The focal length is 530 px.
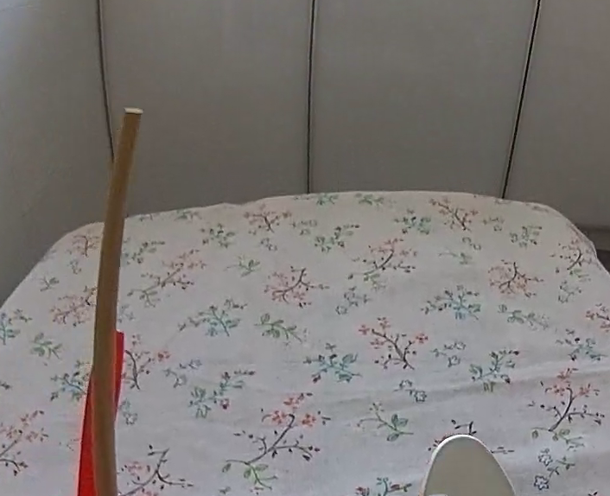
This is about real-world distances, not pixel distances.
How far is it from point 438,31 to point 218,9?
39.9cm

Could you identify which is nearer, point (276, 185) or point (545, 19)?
point (545, 19)

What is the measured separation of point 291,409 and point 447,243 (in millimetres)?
259

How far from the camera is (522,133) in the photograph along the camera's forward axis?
3.291ft

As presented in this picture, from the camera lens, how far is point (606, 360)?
0.37 m

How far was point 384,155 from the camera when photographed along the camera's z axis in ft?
3.42

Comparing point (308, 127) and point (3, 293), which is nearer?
point (3, 293)

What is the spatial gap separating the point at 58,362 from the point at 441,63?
827 millimetres

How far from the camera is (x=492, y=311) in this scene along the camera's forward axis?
43.2 cm

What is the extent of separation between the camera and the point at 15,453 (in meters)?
0.32

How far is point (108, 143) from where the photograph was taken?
1.04m

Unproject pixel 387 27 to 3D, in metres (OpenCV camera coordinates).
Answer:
(0.129, -0.412, 0.917)

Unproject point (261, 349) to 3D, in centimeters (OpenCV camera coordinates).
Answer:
(-3.4, 7.6, 40.2)

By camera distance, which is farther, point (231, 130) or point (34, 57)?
point (231, 130)

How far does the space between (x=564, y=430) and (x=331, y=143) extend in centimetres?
80.2

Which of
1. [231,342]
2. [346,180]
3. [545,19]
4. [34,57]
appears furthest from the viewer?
[346,180]

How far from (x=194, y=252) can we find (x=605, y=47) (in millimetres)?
878

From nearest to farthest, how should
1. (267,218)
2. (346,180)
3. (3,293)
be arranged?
(267,218)
(3,293)
(346,180)

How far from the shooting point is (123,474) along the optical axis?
0.994 ft

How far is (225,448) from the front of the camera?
0.32 metres

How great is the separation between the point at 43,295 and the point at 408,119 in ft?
2.46

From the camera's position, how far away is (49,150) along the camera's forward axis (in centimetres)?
79.6

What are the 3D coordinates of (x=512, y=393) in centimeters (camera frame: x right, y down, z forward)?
(14.7, 10.2, 34.8)
